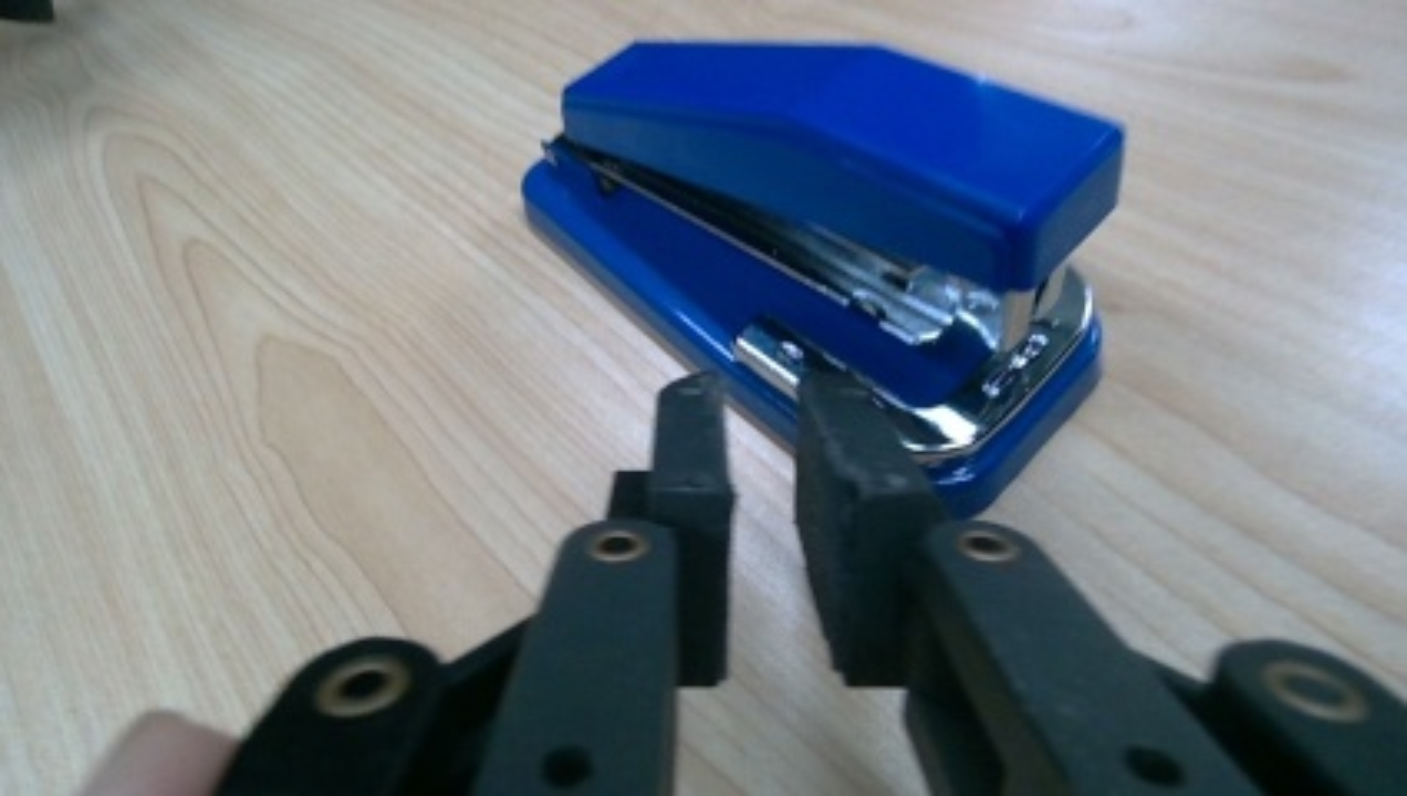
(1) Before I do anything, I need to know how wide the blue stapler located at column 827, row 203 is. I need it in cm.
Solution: 6.5
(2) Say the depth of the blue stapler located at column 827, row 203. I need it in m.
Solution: 0.095
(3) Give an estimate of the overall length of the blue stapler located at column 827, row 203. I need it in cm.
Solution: 11.8
